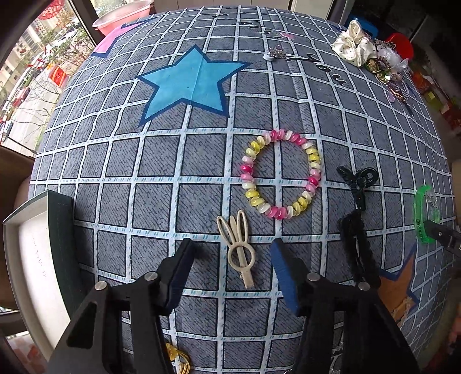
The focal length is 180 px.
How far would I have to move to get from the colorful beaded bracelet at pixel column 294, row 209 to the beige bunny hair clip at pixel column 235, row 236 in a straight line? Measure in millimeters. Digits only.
48
